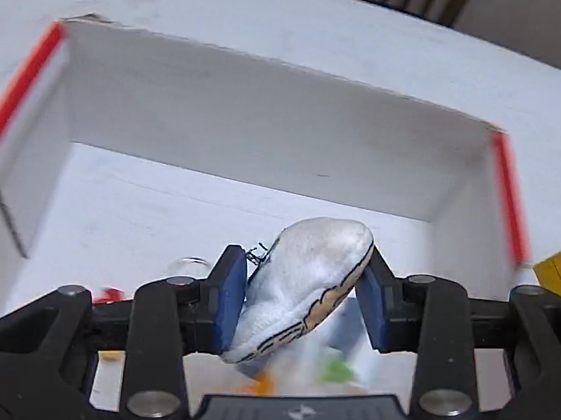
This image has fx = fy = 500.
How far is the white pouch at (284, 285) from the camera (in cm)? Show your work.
True span ~ 2.3 cm
Edges: (257, 266), (328, 316)
Span in pixels = sqrt((328 - 257)**2 + (316 - 266)**2) = 87 px
Depth = focal length * true span / span in pixels = 500 * 2.3 / 87 = 13.2 cm
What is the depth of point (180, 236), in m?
0.311
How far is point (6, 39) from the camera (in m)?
0.384
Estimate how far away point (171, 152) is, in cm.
33.5
